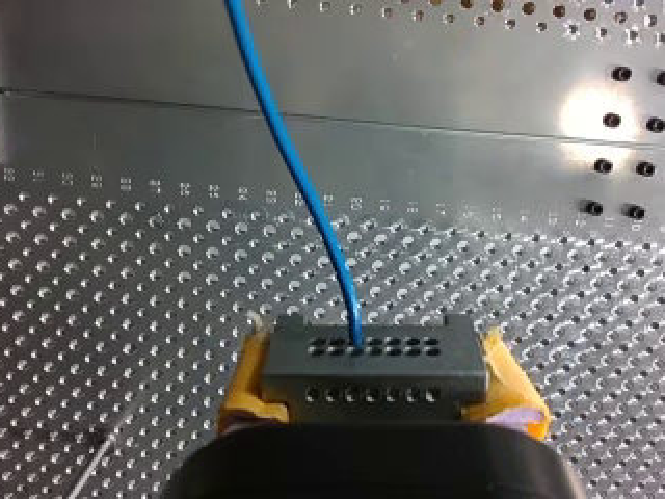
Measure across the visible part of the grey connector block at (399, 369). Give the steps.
Physical span ~ 4.2 cm
Endpoints: (264, 369), (485, 369)
Span in pixels = 485 - 264 = 221 px
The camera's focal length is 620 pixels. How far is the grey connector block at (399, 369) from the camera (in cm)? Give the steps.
Depth = focal length * physical span / span in pixels = 620 * 4.2 / 221 = 11.8 cm
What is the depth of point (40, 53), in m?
0.407
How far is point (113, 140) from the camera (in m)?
0.424
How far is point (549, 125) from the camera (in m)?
0.425
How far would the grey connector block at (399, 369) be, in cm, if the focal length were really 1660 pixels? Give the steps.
Depth = focal length * physical span / span in pixels = 1660 * 4.2 / 221 = 31.5 cm
